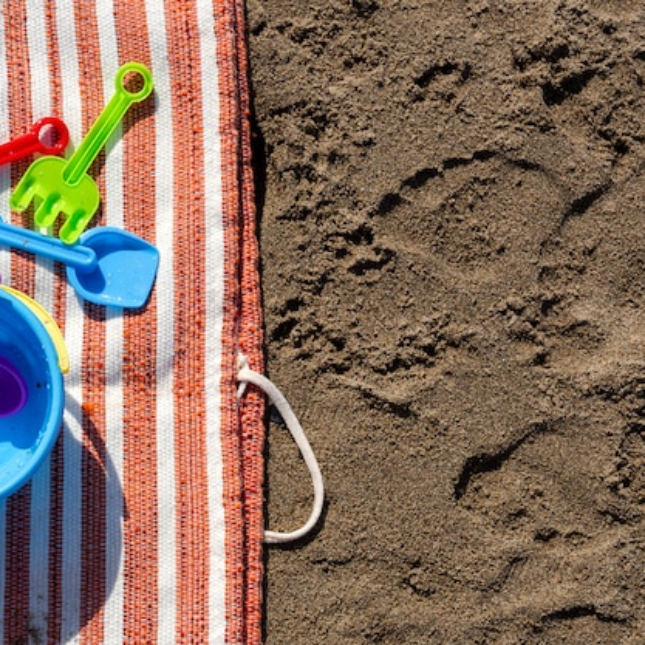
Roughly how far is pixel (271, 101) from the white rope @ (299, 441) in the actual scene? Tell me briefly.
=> 0.28 m or so.
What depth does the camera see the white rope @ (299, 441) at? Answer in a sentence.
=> The white rope @ (299, 441) sits about 1.26 m away.
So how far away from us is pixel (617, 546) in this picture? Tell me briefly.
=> Estimated at 1.26 m.
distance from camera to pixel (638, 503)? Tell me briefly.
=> Depth: 1.27 m.
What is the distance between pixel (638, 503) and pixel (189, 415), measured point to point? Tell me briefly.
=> Approximately 0.37 m.
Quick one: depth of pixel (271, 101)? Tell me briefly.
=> 1.29 m, roughly.
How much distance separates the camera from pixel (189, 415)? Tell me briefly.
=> Approximately 1.25 m.
